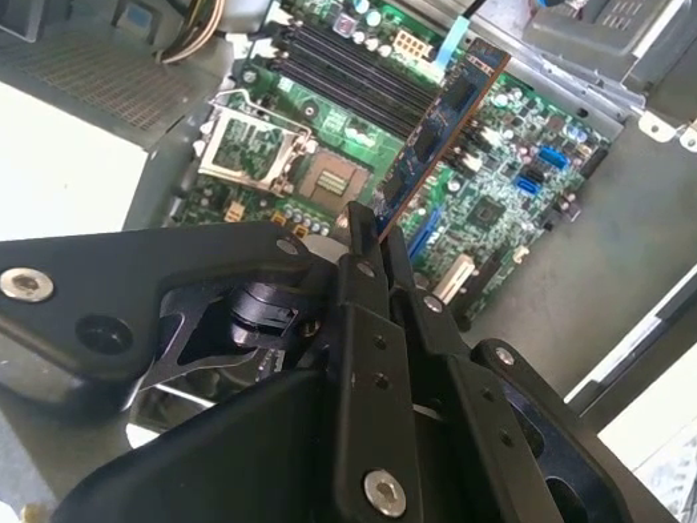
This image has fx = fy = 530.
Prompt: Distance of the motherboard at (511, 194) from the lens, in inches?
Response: 14.9 inches

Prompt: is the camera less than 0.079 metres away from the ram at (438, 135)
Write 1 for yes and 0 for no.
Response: 0

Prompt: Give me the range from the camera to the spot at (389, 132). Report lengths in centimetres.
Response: 35.0 centimetres

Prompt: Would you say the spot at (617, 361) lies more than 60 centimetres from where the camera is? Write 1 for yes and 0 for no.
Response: 0

